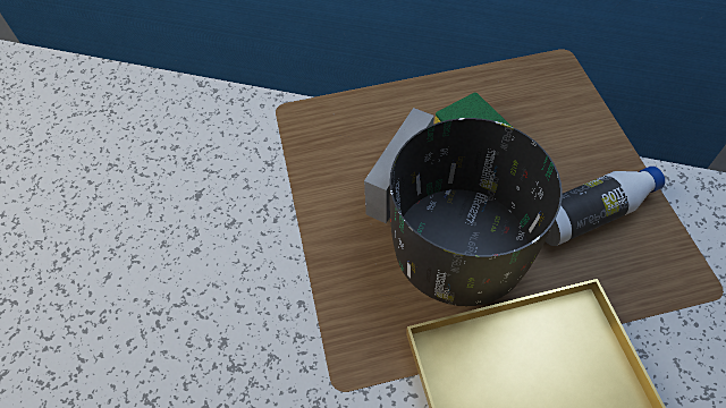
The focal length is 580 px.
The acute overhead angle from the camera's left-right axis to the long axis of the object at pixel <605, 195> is 24°.
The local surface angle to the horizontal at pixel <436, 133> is 90°.
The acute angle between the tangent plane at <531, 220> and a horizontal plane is 85°.
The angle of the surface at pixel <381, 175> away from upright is 90°.
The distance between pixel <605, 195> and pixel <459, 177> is 16.6 centimetres.
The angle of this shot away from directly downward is 34°.
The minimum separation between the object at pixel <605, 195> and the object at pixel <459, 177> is 0.8 centimetres.
